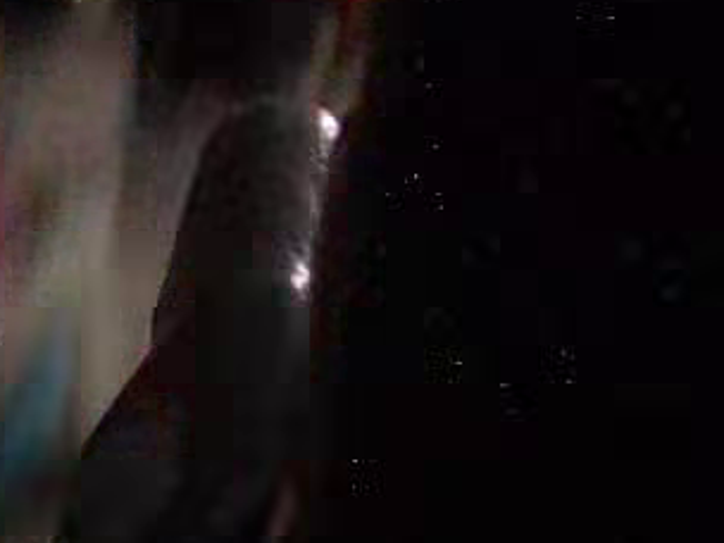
Does the gap between the lens and the spot at (329,467) exceed 40 mm? yes
how far apart the spot at (329,467) and the spot at (327,332) That's roughly 9 mm.
How much is the distance from the spot at (427,248) to the spot at (353,322)? 7 mm or so.
Kindly provide the distance between the spot at (322,491) and the spot at (639,398). Close to 21 mm.
Please tell me the depth of the spot at (322,491) as seen from the camera. Approximately 65 mm.
Estimate the distance from the camera to the spot at (353,322). Looks like 61 mm.
How far into the scene is the spot at (639,398), counting from the camera? It's roughly 59 mm from the lens.
how far away is the spot at (420,227) from the camera in this shot 58 mm or so.
